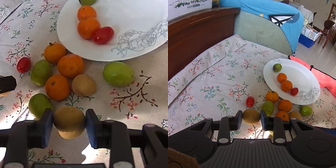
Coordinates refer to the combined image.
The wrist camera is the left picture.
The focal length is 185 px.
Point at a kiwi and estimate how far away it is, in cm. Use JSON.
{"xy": [84, 85], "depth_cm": 21.0}
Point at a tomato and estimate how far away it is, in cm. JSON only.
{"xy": [24, 64], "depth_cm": 28.0}
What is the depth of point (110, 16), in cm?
28.0
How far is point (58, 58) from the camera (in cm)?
25.6
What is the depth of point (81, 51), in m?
0.253
